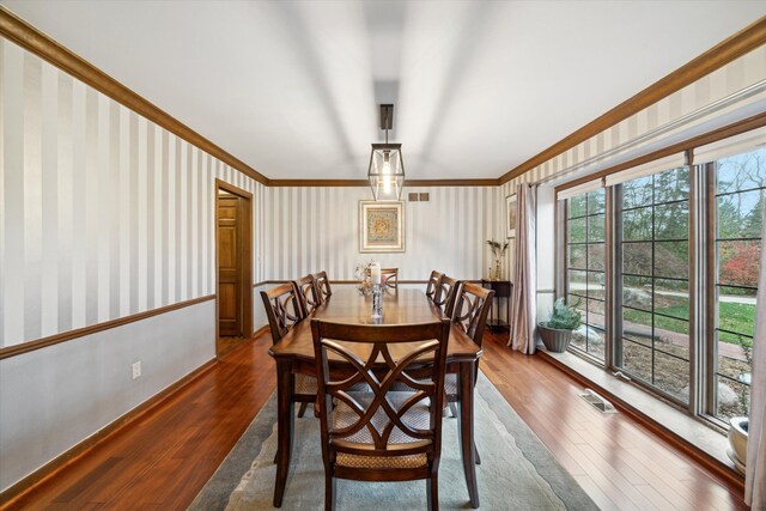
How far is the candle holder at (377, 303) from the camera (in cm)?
239.3
